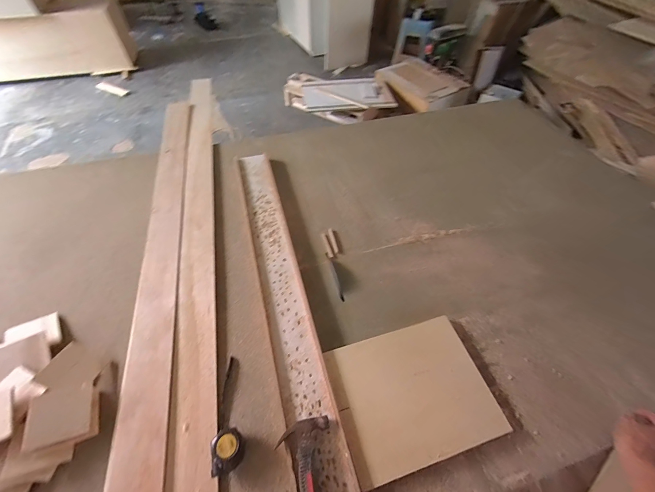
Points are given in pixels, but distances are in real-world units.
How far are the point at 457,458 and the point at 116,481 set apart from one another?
61.6cm

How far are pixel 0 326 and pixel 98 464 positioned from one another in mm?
408

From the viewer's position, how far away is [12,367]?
0.600 meters

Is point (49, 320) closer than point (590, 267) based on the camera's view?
Yes

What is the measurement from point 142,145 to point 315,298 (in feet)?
6.680

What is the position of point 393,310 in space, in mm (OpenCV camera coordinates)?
(167, 163, 740)

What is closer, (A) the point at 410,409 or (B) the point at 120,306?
(A) the point at 410,409

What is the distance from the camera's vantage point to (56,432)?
53.0cm

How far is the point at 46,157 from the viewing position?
2.087 m

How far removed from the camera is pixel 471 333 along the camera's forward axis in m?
0.697

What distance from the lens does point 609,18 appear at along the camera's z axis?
5.937 ft

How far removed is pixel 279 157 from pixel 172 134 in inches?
16.79

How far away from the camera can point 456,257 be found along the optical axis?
2.689 ft

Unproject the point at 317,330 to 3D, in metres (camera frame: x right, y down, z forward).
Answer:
(-0.024, 0.196, 0.679)

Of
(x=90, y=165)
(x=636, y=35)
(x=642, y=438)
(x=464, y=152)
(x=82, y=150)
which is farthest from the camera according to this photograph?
(x=82, y=150)

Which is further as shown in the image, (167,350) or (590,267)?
(590,267)

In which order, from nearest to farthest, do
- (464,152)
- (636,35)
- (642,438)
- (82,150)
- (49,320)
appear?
(642,438) < (49,320) < (464,152) < (636,35) < (82,150)

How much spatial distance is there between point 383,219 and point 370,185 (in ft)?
0.483

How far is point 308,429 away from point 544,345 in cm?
56.5

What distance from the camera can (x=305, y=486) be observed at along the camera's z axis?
0.495 metres

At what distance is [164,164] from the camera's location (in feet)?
3.317

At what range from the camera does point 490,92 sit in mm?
2332

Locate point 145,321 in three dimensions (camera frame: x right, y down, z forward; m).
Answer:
(-0.421, 0.175, 0.678)
